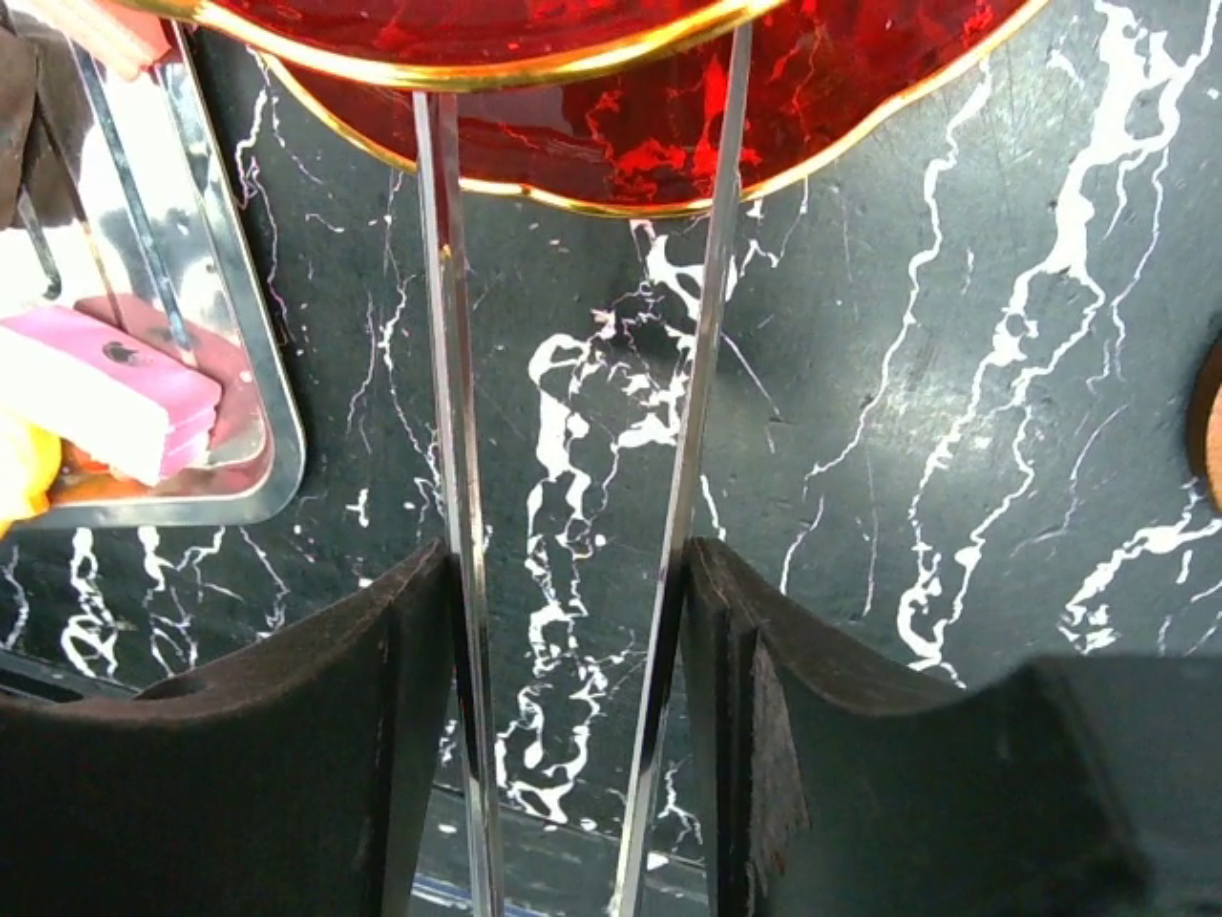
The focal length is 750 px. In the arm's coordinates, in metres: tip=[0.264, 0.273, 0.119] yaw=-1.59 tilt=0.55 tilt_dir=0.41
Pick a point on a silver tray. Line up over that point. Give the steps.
Silver tray: at (128, 237)
Spot straight below the gripper: (656, 400)
Offset right in the image: about -0.183 m
Offset up in the image: about 0.044 m
Image right, in the arm's axes = (cos(yaw), sin(yaw)) = (cos(-1.59), sin(-1.59)) = (-0.019, -1.000)
Image up, in the arm's axes = (-sin(yaw), cos(yaw)) = (1.000, -0.019)
Move = offset right * image right + offset up * image up = -0.183 * (-0.019, -1.000) + 0.044 * (1.000, -0.019) = (0.047, 0.182) m
Target = tip + move = (0.264, 0.273) + (0.047, 0.182) = (0.311, 0.455) m
Length of the move = sqrt(0.047^2 + 0.182^2) = 0.188 m
Lined up before moving (within 0.02 m)? 0.188 >= 0.02, so no
